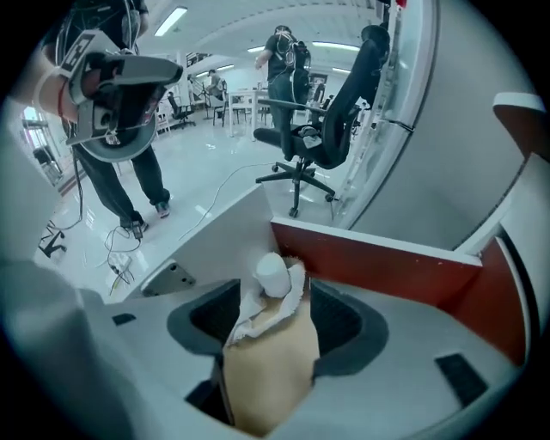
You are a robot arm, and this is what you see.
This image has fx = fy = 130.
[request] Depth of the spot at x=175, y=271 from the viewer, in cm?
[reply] Approx. 8.8 centimeters
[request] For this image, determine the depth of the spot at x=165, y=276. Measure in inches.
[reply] Approx. 3.2 inches
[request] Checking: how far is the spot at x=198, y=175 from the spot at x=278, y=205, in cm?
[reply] Approx. 88.9 centimeters
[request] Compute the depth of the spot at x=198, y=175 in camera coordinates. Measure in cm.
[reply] Approx. 115.4 centimeters
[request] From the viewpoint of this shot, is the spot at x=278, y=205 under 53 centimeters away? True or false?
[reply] False
